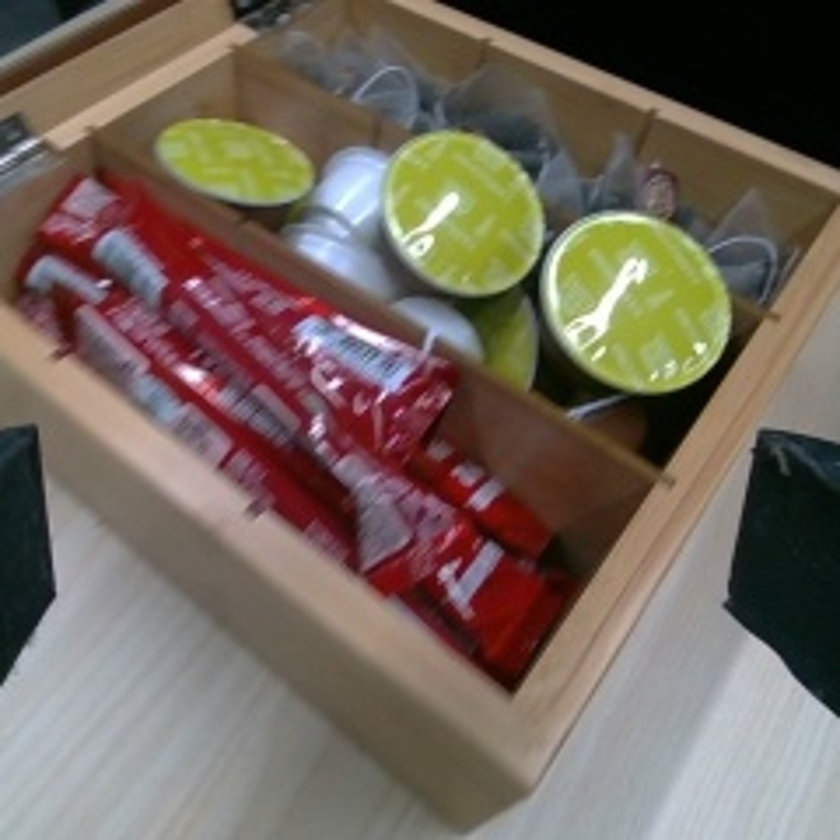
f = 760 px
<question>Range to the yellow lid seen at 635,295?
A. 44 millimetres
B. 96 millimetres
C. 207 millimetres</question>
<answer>C. 207 millimetres</answer>
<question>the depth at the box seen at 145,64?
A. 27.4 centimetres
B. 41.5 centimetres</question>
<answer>A. 27.4 centimetres</answer>
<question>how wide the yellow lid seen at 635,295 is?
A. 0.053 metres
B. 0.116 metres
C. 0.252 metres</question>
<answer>A. 0.053 metres</answer>
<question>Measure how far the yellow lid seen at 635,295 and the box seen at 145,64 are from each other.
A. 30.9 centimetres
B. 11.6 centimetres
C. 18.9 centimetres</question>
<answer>C. 18.9 centimetres</answer>
